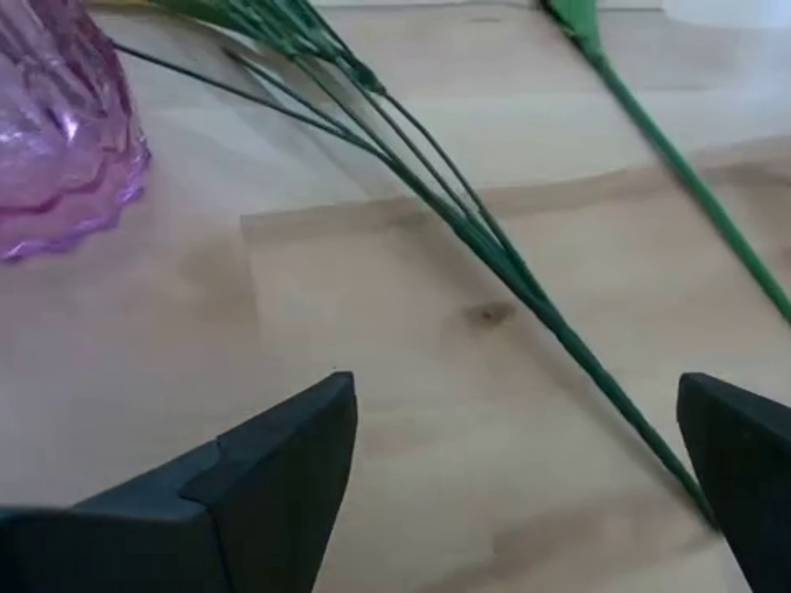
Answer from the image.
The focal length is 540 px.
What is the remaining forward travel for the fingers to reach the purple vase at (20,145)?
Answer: 2.7 cm
